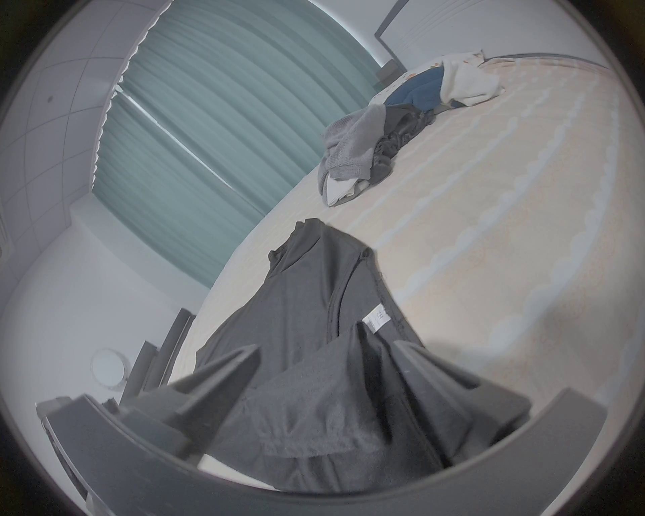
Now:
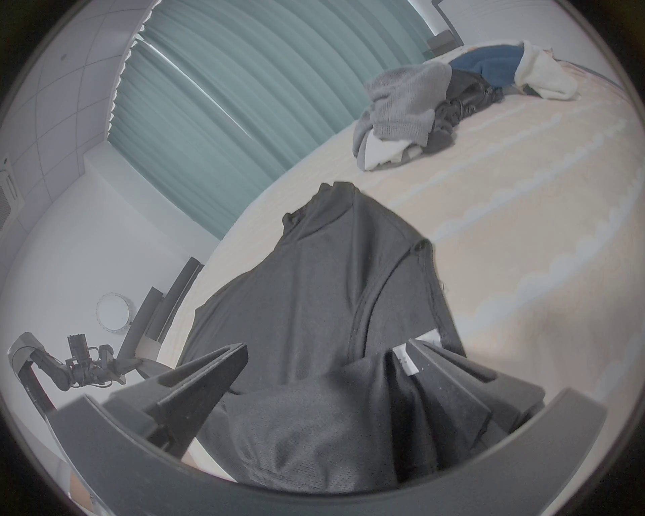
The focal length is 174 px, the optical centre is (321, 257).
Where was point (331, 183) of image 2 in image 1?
[303, 221]
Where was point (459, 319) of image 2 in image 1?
[395, 293]
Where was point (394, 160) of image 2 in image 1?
[348, 194]
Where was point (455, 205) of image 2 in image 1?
[390, 219]
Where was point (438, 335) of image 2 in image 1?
[382, 306]
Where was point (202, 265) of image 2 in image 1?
[193, 315]
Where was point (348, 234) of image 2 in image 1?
[319, 257]
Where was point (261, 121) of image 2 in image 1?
[237, 170]
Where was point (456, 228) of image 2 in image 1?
[390, 235]
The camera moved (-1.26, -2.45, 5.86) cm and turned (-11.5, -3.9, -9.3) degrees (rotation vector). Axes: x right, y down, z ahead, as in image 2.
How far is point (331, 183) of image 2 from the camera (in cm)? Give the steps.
In image 1: (303, 221)
Lens distortion: small
With the camera's turn undone = (303, 221) rotated by (11.5, 3.9, 9.3) degrees = (323, 181)
Parallax in x = 323 - 331 = -8 px, too small to triangulate
Depth by eye ≈ 38.0 cm
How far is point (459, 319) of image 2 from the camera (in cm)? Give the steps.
In image 1: (395, 293)
Lens distortion: too large to triangulate
Depth by eye ≈ 8.6 cm
